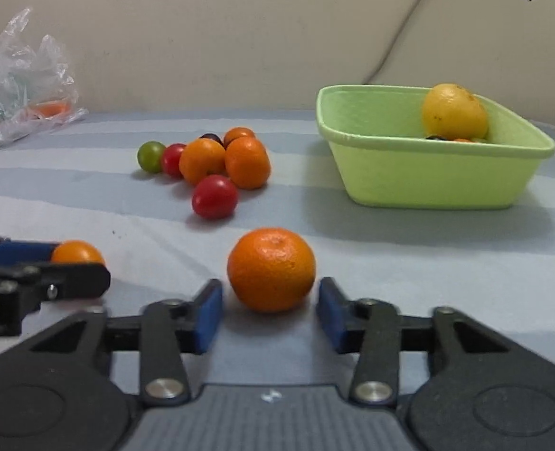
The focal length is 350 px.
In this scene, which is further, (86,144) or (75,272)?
(86,144)

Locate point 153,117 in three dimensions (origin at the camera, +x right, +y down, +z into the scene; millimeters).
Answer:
(-181, -156, 476)

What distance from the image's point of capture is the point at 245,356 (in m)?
0.142

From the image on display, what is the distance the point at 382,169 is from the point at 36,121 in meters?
0.529

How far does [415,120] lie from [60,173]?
0.366 metres

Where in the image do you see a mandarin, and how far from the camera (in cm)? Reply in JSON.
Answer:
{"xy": [271, 269], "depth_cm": 13.2}

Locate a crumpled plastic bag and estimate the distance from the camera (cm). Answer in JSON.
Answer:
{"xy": [23, 88], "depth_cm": 46.8}

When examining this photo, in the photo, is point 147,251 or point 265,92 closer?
point 147,251

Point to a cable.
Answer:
(397, 35)

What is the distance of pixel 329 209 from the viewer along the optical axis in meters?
0.231

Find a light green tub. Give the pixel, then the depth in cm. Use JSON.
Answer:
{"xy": [433, 179], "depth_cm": 19.9}

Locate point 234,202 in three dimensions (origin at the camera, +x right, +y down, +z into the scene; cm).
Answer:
(-2.7, -1.4, 22.3)

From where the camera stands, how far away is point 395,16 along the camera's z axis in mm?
378

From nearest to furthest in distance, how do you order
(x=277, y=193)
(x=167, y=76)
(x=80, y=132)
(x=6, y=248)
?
1. (x=6, y=248)
2. (x=277, y=193)
3. (x=80, y=132)
4. (x=167, y=76)

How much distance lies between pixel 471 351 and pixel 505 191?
0.173m

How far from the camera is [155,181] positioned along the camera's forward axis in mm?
281

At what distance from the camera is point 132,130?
1.390 ft

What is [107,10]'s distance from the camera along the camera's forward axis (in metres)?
0.435

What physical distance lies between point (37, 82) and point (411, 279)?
62.8 centimetres

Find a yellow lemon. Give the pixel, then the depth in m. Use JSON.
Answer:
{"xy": [453, 112], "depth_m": 0.259}

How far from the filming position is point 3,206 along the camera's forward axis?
0.872 ft

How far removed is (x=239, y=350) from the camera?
145mm
